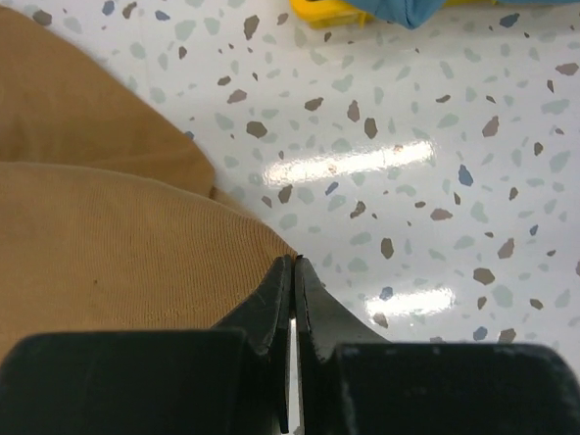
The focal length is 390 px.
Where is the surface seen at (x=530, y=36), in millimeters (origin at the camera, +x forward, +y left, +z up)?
(364, -232, 174)

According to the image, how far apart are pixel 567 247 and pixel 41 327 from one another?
1.420 ft

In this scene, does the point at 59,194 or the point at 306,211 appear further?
the point at 306,211

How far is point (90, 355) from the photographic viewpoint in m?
0.033

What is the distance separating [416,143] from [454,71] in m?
0.079

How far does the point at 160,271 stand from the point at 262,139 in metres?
0.230

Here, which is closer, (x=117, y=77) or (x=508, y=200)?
(x=508, y=200)

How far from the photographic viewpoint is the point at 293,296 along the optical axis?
0.357 feet

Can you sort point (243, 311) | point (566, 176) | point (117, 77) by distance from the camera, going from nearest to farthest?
point (243, 311)
point (566, 176)
point (117, 77)

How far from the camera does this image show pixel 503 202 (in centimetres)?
37.0

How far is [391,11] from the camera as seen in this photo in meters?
0.293

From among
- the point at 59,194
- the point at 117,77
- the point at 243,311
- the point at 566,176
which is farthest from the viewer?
the point at 117,77

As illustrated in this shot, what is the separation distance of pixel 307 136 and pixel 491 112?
180 mm

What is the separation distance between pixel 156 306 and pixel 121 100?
279 mm

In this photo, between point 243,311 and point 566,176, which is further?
point 566,176

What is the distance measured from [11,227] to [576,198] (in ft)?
1.479

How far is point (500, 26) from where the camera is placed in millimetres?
366

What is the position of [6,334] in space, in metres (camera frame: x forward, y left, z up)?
(0.197, 0.145, -0.060)

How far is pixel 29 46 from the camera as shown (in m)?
0.397

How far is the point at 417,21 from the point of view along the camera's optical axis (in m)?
0.296

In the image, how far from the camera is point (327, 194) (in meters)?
0.383

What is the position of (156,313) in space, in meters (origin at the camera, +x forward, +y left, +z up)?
(0.188, 0.065, -0.047)

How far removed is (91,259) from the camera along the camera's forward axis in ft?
0.611
